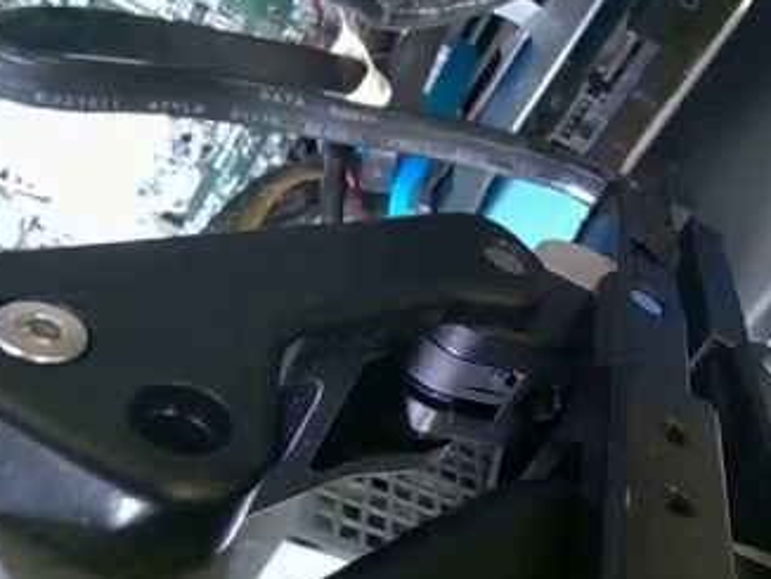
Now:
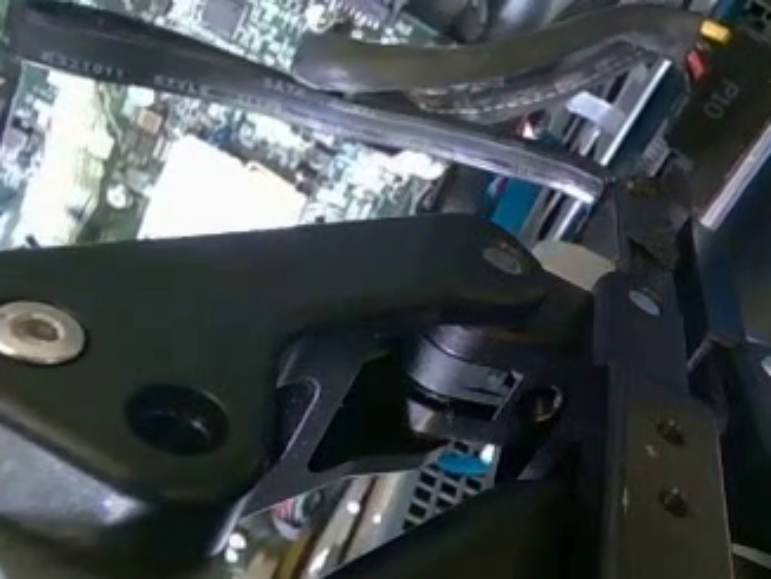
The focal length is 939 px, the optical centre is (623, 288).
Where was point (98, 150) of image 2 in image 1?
out of view
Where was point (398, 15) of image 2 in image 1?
out of view
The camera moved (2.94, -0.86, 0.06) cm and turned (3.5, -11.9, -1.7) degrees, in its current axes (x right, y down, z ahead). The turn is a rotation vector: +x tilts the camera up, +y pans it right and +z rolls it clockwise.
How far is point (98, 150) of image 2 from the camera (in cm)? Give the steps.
Match in image 1: out of view, so can't triangulate
Estimated depth ≈ 30.9 cm
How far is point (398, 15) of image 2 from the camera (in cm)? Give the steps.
Match in image 1: out of view, so can't triangulate
Estimated depth ≈ 28.5 cm
